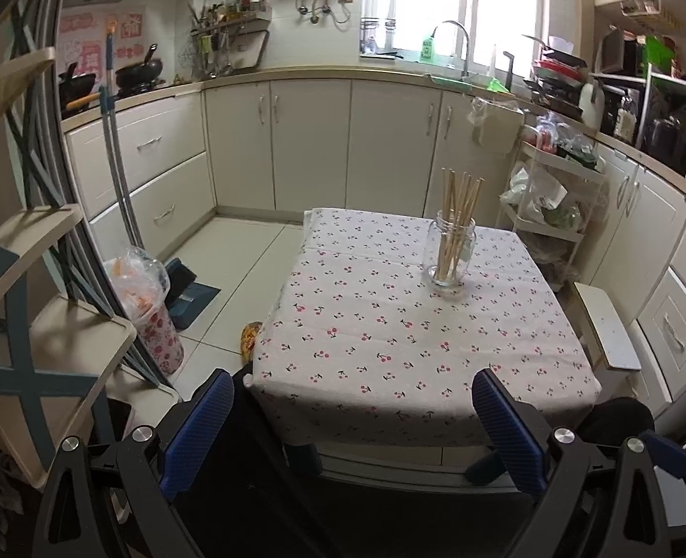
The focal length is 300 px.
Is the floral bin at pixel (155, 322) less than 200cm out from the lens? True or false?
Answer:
True.
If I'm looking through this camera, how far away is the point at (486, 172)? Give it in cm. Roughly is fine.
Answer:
112cm.
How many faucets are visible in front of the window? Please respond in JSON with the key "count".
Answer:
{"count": 1}
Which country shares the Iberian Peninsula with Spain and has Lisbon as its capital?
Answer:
The country is Portugal.
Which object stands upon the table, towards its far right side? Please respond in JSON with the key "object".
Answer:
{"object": "clear glass jar holding thin wooden sticks"}
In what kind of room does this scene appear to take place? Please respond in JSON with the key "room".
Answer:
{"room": "kitchen"}
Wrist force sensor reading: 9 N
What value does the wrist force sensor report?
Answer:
The wrist force sensor reports 9 N.
